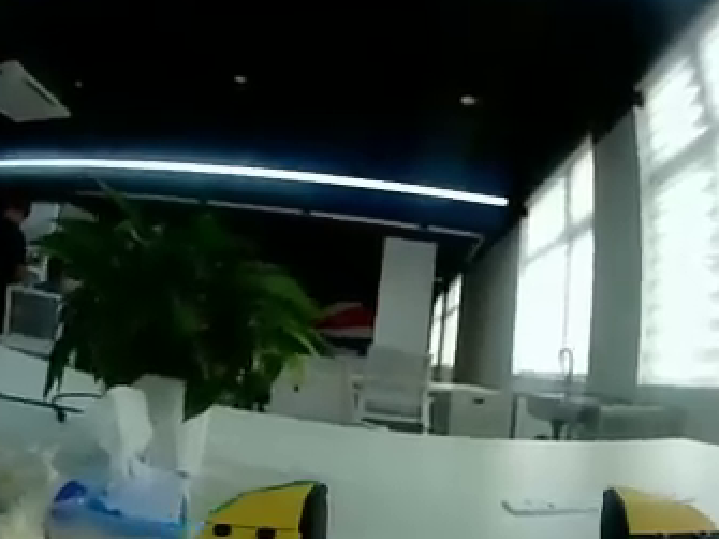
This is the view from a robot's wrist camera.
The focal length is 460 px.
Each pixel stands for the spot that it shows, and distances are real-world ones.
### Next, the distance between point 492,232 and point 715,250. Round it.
3.9 m

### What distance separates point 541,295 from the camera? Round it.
3.7 m

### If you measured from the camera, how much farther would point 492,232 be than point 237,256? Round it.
4.9 m

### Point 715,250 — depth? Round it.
1.5 m

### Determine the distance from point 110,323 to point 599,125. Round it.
3.2 m

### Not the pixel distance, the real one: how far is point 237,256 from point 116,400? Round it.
0.2 m

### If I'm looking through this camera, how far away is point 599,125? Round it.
2.8 m

